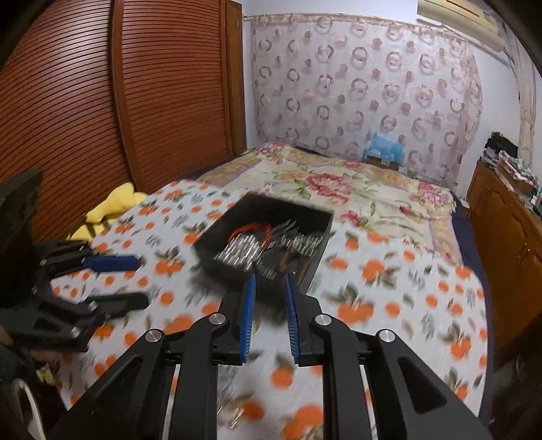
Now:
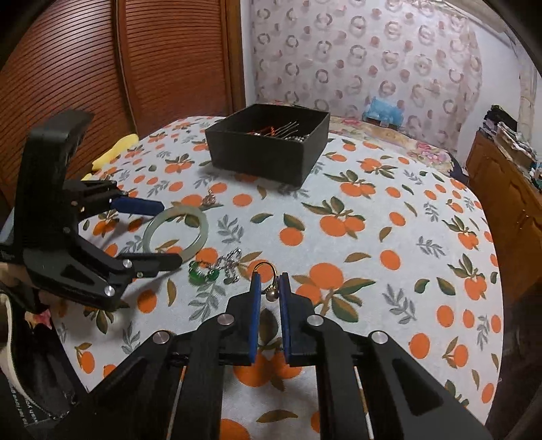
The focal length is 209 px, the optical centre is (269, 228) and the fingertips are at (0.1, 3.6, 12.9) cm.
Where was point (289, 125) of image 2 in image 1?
[287, 224]
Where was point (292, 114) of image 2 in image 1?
[290, 211]
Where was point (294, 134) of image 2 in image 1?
[294, 235]
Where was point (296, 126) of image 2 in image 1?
[295, 225]
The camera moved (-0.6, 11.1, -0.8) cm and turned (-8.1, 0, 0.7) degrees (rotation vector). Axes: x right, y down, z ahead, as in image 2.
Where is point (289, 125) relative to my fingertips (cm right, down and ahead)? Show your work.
Same point in image 1: (287, 224)
Lens distortion: too large to triangulate
Estimated depth ≈ 29.0 cm
Right of the camera ≈ 3.0 cm
Down from the camera ≈ -15.8 cm
From the fingertips = (right, down, depth) - fingertips = (3.0, -15.8, 29.0) - (0.1, 3.6, 12.9) = (2.9, -19.4, 16.1) cm
Is that point where the fingertips would close? no
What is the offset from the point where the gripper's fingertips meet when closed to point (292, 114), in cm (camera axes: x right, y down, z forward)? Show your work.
Same point in image 1: (290, 211)
Lens distortion: too large to triangulate
Estimated depth ≈ 28.6 cm
Right of the camera ≈ 3.4 cm
Down from the camera ≈ -17.5 cm
From the fingertips = (right, down, depth) - fingertips = (3.4, -17.5, 28.6) - (0.1, 3.6, 12.9) = (3.3, -21.1, 15.7) cm
Is that point where the fingertips would close? no
